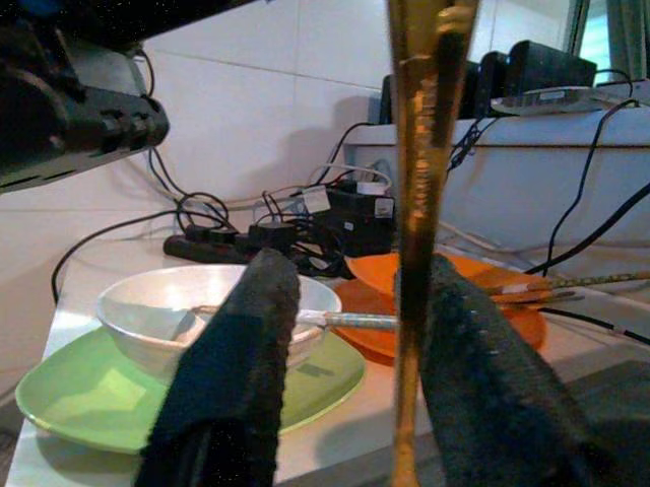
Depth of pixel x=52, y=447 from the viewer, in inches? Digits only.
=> 9.4
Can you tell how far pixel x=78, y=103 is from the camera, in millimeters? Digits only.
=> 79
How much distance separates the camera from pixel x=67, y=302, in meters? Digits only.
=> 0.457
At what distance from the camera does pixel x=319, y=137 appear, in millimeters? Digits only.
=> 873
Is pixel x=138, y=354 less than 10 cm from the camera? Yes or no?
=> No.
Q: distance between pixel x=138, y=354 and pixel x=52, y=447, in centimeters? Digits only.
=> 7.2
